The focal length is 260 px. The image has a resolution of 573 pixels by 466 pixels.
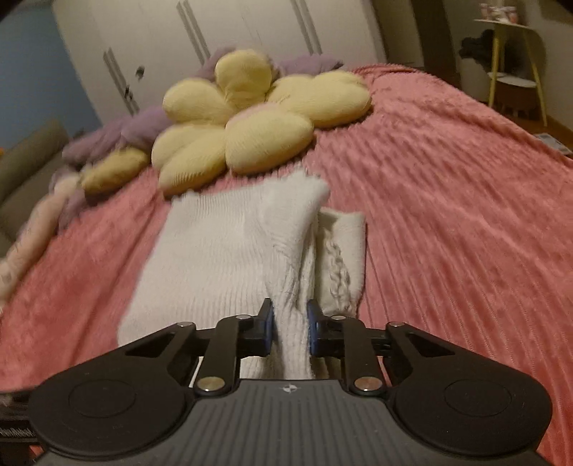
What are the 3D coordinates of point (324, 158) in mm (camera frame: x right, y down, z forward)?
(49, -114, 355)

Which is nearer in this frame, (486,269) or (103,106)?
(486,269)

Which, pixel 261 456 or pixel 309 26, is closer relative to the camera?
pixel 261 456

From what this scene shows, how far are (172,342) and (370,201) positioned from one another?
0.233m

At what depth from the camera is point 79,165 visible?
2.909 ft

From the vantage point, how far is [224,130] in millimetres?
503

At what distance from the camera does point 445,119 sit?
34.3cm

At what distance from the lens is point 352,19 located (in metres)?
1.400

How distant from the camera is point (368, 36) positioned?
1.477m

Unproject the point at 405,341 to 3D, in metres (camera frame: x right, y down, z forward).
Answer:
(0.037, 0.031, 0.075)

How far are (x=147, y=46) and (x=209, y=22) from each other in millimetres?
565

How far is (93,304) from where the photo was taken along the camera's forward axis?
0.323 meters

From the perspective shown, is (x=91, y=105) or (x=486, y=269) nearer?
(x=486, y=269)

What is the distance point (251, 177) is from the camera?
40.7 centimetres

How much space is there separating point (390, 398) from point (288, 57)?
2.137 metres

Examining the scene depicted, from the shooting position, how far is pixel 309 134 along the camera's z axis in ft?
1.296

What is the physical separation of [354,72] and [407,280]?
32.29 inches
